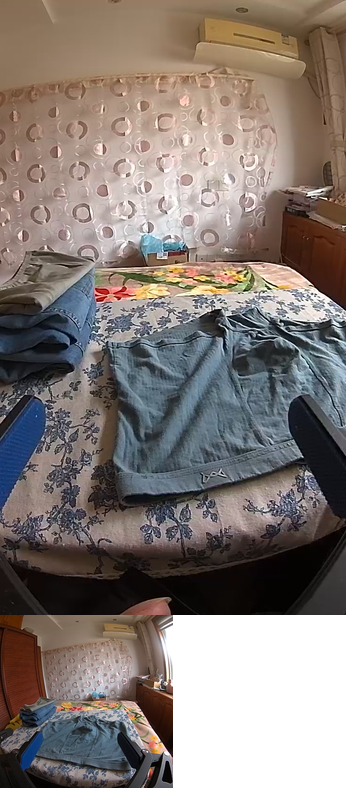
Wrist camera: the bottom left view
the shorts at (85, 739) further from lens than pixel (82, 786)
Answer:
yes
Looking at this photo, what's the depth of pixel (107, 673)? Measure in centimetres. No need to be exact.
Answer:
201
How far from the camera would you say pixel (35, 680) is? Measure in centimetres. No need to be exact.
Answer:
123
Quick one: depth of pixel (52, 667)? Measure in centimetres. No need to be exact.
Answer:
211
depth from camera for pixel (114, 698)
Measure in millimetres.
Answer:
2110
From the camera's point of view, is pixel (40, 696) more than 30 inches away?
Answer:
yes
